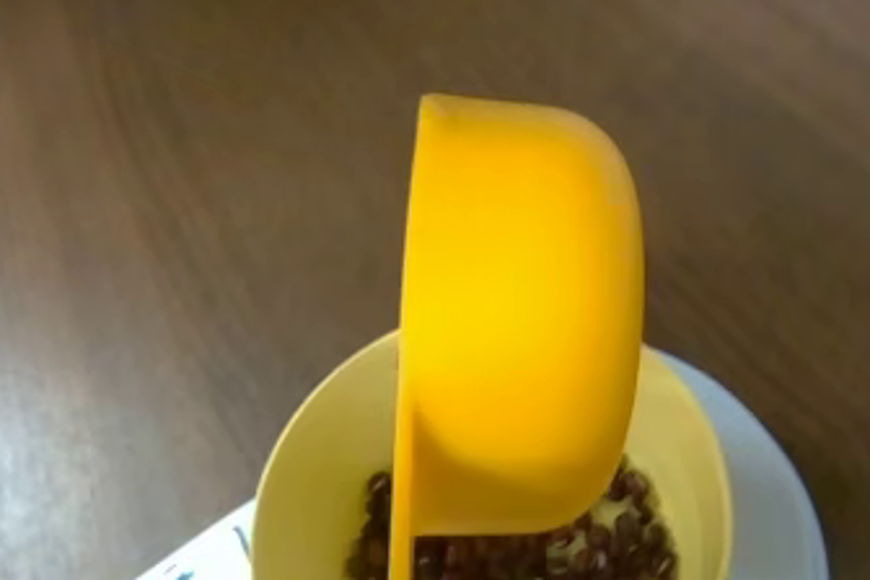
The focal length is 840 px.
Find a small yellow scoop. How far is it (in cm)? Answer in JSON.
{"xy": [521, 301], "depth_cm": 9.9}
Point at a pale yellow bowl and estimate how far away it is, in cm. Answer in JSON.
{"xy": [332, 446], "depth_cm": 24.2}
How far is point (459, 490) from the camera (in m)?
0.103
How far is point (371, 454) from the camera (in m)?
0.251
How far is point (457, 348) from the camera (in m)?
0.099
